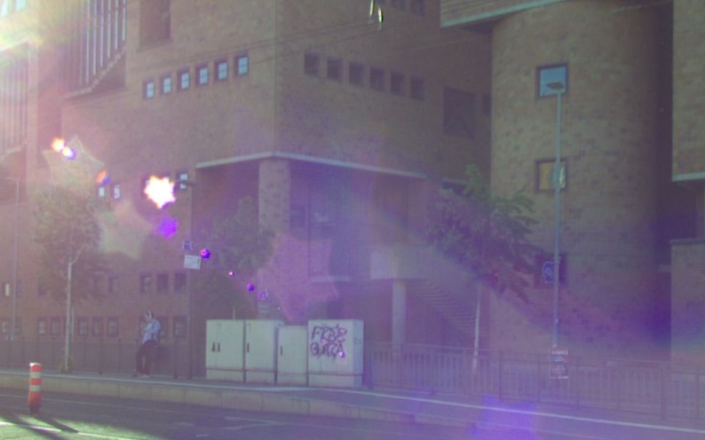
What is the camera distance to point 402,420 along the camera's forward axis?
44.7 ft

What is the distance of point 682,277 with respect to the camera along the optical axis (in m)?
29.4

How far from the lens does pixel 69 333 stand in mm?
43836

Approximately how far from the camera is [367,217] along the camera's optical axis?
43975 millimetres

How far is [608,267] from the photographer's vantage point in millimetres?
31573

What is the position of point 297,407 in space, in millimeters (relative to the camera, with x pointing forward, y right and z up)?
(14718, -937, -3087)

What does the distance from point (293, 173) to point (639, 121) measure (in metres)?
14.3

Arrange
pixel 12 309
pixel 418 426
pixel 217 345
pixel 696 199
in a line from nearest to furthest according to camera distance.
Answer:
pixel 418 426 < pixel 217 345 < pixel 696 199 < pixel 12 309

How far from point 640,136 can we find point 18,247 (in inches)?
1252

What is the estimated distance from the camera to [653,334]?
107 feet

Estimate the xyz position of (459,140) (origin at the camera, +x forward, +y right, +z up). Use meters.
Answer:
(43.26, 5.01, 3.61)

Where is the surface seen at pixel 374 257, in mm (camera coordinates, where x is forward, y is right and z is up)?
(38658, 888, -1641)

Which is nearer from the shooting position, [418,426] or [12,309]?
[418,426]

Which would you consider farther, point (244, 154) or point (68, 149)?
point (68, 149)

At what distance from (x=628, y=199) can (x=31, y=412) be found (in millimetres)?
23008

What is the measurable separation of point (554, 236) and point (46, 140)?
28392mm

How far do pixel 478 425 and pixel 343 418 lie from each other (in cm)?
228

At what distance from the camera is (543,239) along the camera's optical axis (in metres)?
32.1

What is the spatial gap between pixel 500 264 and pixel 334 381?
32.8ft

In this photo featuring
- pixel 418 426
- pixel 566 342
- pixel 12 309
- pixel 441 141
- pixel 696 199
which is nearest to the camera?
pixel 418 426

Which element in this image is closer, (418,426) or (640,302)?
(418,426)

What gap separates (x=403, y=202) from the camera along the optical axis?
42167 millimetres

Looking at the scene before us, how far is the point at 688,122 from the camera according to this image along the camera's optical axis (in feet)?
98.0
